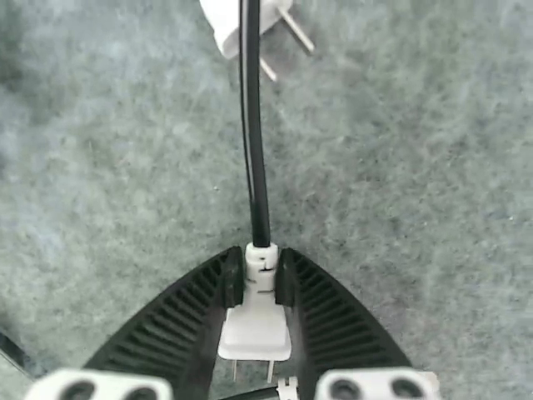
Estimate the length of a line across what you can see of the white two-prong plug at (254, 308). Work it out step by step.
Physical size ~ 3.8 cm
Opposite edges: (254, 247), (254, 360)
Size in the image = 360 - 247 = 113 px
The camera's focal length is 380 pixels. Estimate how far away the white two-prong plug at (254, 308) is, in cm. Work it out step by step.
Distance = focal length * physical size / size in the image = 380 * 3.8 / 113 = 12.8 cm
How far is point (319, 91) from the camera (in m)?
0.122
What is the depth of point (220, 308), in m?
0.111
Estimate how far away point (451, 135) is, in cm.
12.8
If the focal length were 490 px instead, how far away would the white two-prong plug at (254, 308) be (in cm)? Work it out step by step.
Distance = focal length * physical size / size in the image = 490 * 3.8 / 113 = 16.5 cm
